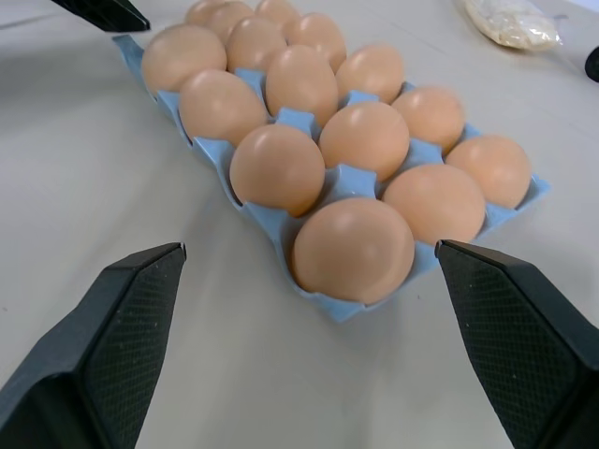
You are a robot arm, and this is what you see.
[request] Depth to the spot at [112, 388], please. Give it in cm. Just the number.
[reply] 6
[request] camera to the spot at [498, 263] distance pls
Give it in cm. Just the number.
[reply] 8
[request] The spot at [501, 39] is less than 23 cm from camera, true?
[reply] No
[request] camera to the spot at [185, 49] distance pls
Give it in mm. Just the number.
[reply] 194
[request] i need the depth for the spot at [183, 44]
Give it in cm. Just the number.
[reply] 19
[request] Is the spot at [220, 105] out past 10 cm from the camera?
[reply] Yes
